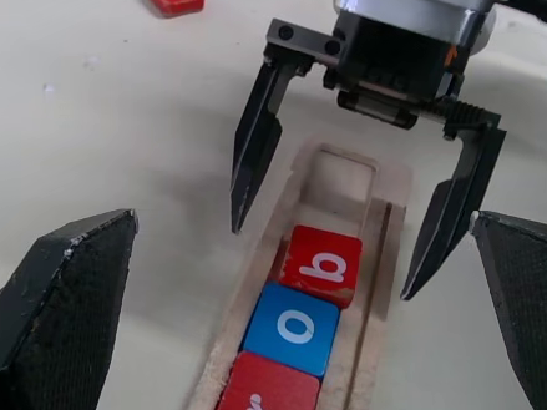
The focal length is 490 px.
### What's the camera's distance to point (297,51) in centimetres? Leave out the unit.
18.6

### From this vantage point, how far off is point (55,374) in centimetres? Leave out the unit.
6.6

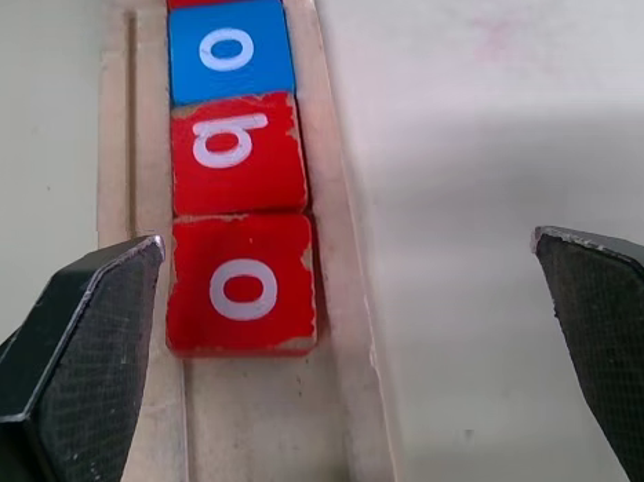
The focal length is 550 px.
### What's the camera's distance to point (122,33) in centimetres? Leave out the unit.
14.4

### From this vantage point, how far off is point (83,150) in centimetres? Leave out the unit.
13.5

